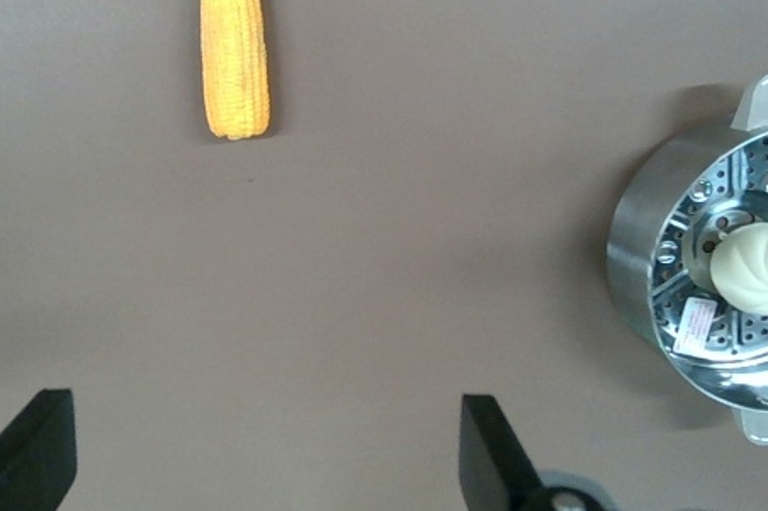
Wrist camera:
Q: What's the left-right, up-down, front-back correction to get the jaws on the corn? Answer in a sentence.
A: I'd say 5.0 cm to the left, 13.7 cm up and 35.3 cm forward.
